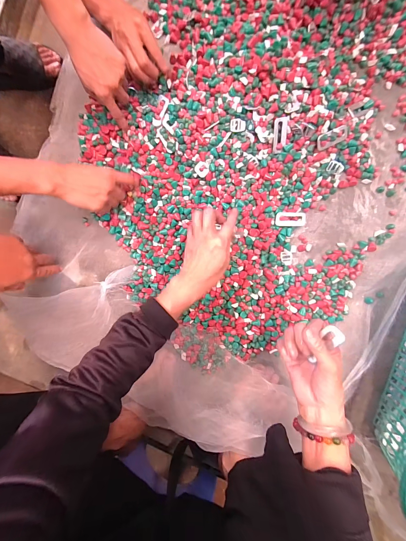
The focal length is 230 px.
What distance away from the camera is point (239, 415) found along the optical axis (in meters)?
0.425

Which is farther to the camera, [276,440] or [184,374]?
[184,374]

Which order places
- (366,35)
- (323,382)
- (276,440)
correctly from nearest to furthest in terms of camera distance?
(323,382) → (276,440) → (366,35)

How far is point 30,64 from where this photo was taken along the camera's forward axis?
1.905 feet

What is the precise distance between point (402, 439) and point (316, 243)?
0.359 metres

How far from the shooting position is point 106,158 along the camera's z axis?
0.491 meters

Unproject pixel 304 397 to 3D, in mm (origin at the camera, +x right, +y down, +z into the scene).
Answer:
(139, 173, 317)

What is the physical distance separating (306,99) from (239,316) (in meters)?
0.415

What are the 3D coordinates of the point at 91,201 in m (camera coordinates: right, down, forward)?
(-0.189, -0.117, 0.395)

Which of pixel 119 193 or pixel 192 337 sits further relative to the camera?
pixel 192 337

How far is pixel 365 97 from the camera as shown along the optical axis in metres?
0.442

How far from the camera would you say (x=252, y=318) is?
1.541 ft

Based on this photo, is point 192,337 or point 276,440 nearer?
point 276,440

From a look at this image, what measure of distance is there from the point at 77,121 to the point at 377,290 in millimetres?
715

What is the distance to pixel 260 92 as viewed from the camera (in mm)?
429

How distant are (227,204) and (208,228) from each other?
154 millimetres

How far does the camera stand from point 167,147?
0.476 metres

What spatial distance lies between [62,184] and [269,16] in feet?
1.603

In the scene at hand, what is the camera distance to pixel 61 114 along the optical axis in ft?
1.617

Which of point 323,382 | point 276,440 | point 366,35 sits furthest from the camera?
point 366,35

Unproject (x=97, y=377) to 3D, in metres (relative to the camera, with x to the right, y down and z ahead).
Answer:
(-0.129, 0.131, 0.284)

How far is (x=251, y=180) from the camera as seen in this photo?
1.520 feet

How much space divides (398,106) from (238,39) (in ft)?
1.080
